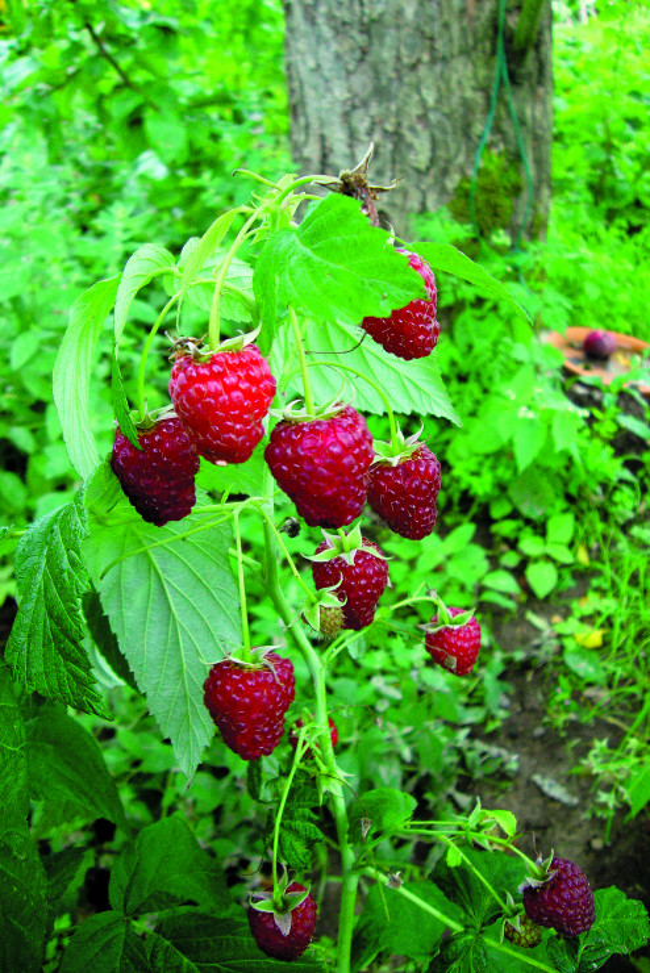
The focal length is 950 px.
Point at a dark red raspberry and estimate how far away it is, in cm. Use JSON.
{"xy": [323, 466], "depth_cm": 16.8}
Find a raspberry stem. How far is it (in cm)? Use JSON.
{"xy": [301, 362], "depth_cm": 17.0}
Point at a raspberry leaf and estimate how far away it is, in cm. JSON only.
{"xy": [166, 609], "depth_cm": 22.0}
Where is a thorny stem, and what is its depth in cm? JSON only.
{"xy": [242, 591], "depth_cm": 19.4}
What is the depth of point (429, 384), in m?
0.214
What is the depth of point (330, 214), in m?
0.159
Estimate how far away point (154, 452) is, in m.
0.180
